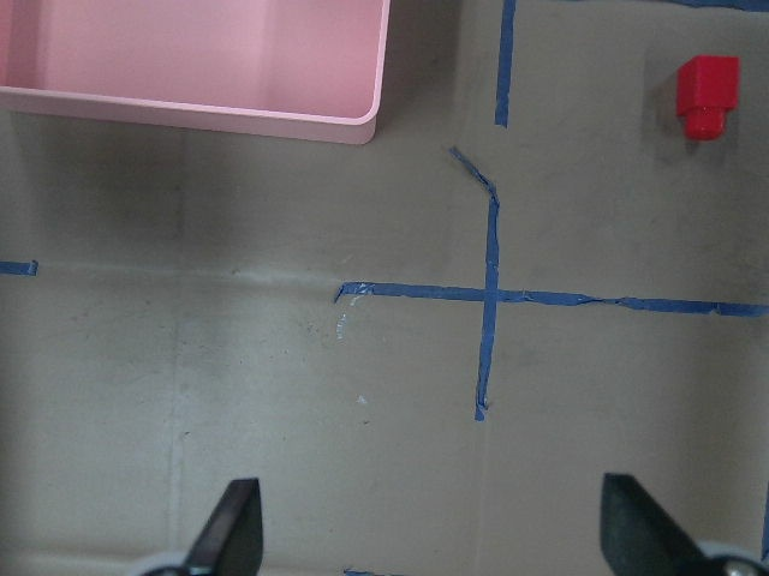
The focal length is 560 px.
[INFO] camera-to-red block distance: 40 cm.
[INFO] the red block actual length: 6 cm.
